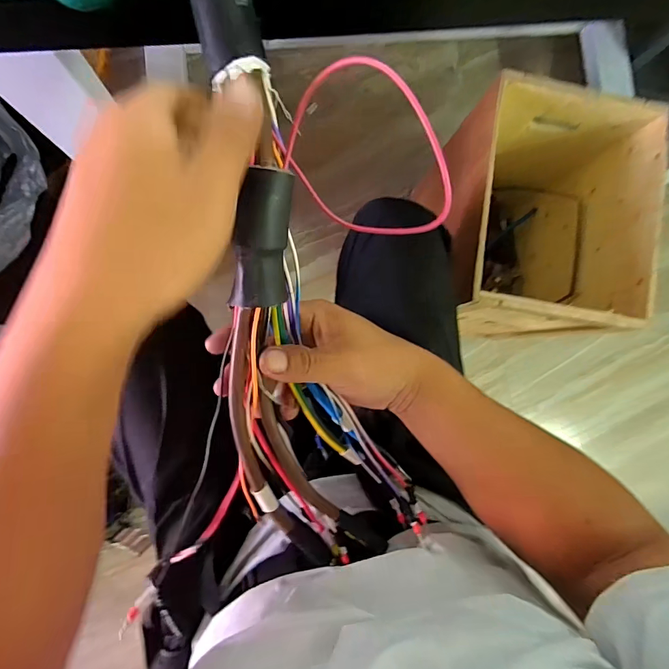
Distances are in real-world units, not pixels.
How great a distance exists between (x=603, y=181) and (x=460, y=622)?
0.775 meters

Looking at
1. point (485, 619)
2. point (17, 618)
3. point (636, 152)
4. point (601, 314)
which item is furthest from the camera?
point (636, 152)

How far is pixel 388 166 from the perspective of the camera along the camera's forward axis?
106.9cm

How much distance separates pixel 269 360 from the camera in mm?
252

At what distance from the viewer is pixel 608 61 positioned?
3.007 feet

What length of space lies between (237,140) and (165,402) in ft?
1.115

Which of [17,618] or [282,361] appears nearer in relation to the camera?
[17,618]

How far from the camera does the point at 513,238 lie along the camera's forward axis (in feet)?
3.350

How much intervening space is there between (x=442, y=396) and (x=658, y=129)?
0.635 meters

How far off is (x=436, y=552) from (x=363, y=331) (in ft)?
0.584

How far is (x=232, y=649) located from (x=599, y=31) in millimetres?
1262

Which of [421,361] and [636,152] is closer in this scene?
[421,361]

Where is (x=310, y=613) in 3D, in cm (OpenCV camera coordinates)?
(-1.6, 18.0, 26.8)

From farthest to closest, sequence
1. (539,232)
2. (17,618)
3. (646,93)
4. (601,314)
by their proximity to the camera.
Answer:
1. (646,93)
2. (539,232)
3. (601,314)
4. (17,618)

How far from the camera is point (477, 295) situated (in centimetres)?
59.6

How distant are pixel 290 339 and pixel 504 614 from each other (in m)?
0.213

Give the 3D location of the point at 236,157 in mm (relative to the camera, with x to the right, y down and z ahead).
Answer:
(-41, -74, 168)

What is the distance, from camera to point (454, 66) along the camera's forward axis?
42.54 inches

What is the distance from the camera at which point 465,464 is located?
306 mm

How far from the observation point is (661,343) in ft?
3.309

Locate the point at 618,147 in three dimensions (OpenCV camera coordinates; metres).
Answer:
(0.483, -0.321, 0.709)

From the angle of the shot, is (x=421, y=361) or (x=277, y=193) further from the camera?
(x=421, y=361)

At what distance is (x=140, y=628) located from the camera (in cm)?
41.3
